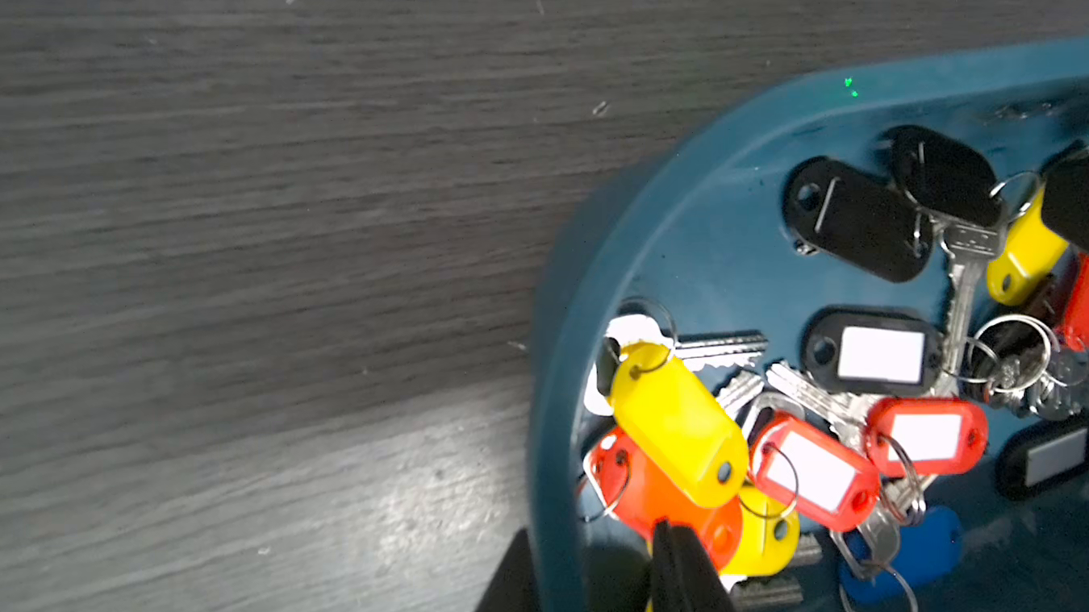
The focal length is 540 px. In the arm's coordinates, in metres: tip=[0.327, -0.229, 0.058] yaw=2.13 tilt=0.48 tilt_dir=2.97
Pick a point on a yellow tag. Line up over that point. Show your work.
Yellow tag: pixel (674, 418)
Where the gripper would land: (533, 457)
Error right in the image ≈ 0.024 m
Error up in the image ≈ 0.017 m
Image right, in the arm's axes = (cos(yaw), sin(yaw)) = (cos(2.13), sin(2.13)) = (-0.531, 0.848)
Image up, in the arm's axes = (-sin(yaw), cos(yaw)) = (-0.848, -0.531)
Move = error right × image right + error up × image up = 0.024 × (-0.531, 0.848) + 0.017 × (-0.848, -0.531) = (-0.027, 0.011) m
Target = tip + move = (0.327, -0.229) + (-0.027, 0.011) = (0.300, -0.218) m
Length of the move = √((-0.027)² + 0.011²) = 0.029 m
Already lined up (within 0.02 m)? 0.029 ≥ 0.02, so no
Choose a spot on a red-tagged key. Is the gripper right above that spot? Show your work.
Red-tagged key: pixel (803, 465)
Where the gripper would land: (533, 457)
Error right in the image ≈ 0.064 m
Error up in the image ≈ -0.002 m
Image right, in the arm's axes = (cos(yaw), sin(yaw)) = (cos(2.13), sin(2.13)) = (-0.531, 0.848)
Image up, in the arm's axes = (-sin(yaw), cos(yaw)) = (-0.848, -0.531)
Move = error right × image right + error up × image up = 0.064 × (-0.531, 0.848) + (-0.002) × (-0.848, -0.531) = (-0.032, 0.055) m
Target = tip + move = (0.327, -0.229) + (-0.032, 0.055) = (0.295, -0.174) m
Length of the move = √((-0.032)² + 0.055²) = 0.064 m
Lined up (within 0.02 m)? 0.064 ≥ 0.02, so no
